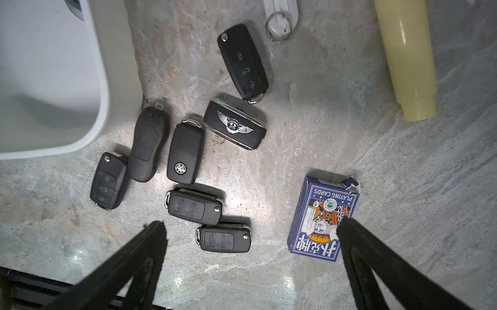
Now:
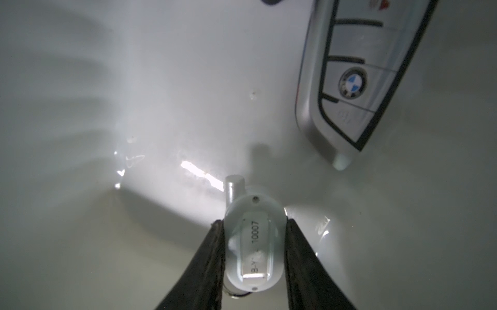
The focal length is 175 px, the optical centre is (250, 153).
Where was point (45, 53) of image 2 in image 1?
out of view
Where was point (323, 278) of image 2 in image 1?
on the gripper
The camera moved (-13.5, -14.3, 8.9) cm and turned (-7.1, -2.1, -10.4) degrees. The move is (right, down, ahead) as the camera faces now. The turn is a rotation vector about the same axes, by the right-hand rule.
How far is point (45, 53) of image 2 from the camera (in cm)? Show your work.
In image 1: out of view, so can't triangulate
Depth ≈ 8.3 cm
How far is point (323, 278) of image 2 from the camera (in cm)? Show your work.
In image 1: it moves with the camera, so can't triangulate
Depth ≈ 6.1 cm
